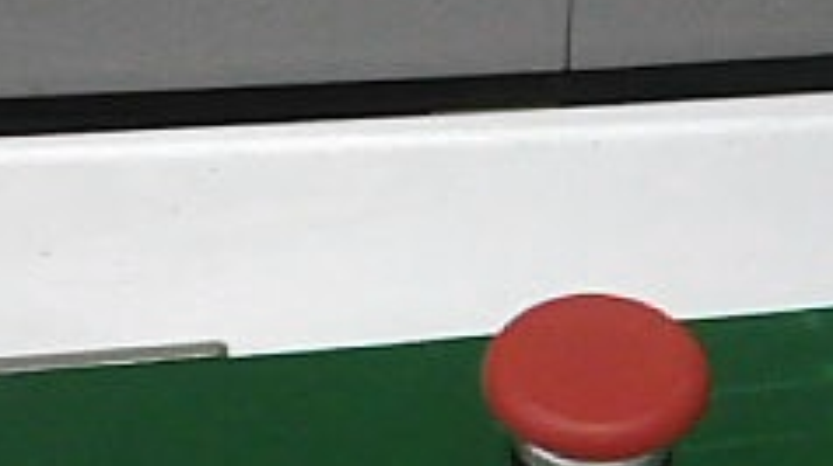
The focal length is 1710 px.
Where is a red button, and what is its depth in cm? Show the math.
Pixel: (596, 376)
Opposite edges: (484, 378), (708, 378)
Span in the image = 708 - 484 = 224 px
True span ≈ 3.8 cm
Depth = focal length · true span / span in the image = 1710 · 3.8 / 224 = 29.0 cm
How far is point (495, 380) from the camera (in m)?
0.294
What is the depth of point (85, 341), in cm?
50.6
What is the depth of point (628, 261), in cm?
52.9
